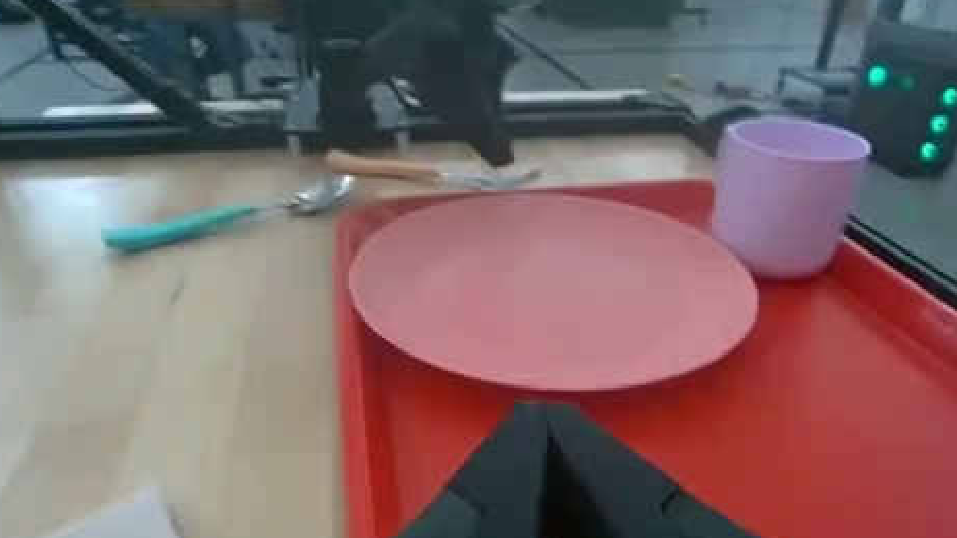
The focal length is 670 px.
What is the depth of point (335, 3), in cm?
61.0
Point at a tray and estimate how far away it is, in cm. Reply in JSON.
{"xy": [877, 435], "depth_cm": 32.0}
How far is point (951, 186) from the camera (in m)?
3.098
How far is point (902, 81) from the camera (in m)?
3.219
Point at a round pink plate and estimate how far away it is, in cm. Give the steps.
Pixel: (537, 289)
Edges: (349, 280), (754, 304)
Size in the image = sqrt((754 - 349)^2 + (304 - 280)^2) = 406 px
Actual size ≈ 23.4 cm
Distance = focal length * actual size / size in the image = 670 * 23.4 / 406 = 38.6 cm
